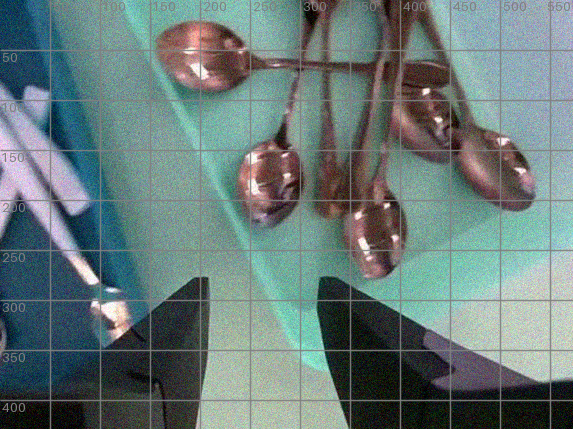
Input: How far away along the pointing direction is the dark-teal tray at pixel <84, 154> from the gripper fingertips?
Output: Close to 14.4 cm.
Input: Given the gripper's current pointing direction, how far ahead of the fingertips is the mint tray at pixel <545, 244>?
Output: It's 14.2 cm.
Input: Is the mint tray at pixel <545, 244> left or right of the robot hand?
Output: The answer is right.
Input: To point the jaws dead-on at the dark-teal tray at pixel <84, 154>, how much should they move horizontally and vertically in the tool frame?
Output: 9.7 cm left and 1.2 cm up to line up with the dark-teal tray at pixel <84, 154>.
